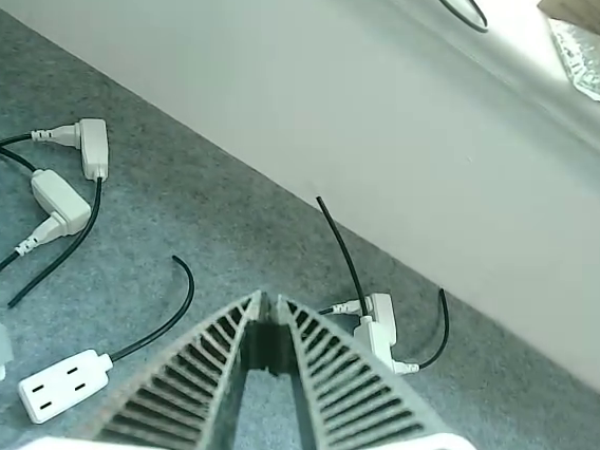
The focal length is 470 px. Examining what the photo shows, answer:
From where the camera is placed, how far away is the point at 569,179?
15.20 inches

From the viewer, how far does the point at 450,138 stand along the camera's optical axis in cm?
40.0

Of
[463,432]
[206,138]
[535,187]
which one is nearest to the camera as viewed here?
[535,187]

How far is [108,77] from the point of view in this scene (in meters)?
0.495

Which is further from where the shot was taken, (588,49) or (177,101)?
(177,101)

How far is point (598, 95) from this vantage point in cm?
30.3

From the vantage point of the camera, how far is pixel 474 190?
429 millimetres

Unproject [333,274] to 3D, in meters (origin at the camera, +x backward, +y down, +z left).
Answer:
(-0.488, 0.050, -0.034)

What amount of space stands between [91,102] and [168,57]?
9.3 cm

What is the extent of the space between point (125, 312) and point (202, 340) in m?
0.301

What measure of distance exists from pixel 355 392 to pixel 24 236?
367mm

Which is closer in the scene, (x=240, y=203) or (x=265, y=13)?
(x=265, y=13)

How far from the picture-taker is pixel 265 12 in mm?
378

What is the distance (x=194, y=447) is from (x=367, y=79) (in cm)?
35.2

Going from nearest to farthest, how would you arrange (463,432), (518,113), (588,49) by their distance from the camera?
(588,49) → (518,113) → (463,432)

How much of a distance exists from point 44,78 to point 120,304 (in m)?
0.244

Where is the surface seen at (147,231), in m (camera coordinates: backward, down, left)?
(-0.427, 0.006, 0.136)

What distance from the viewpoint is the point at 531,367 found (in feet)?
1.763

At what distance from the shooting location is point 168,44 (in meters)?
0.438

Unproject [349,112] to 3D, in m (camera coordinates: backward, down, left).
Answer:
(-0.418, -0.099, -0.043)

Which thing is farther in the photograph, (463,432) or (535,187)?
(463,432)

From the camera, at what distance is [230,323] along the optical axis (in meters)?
0.117
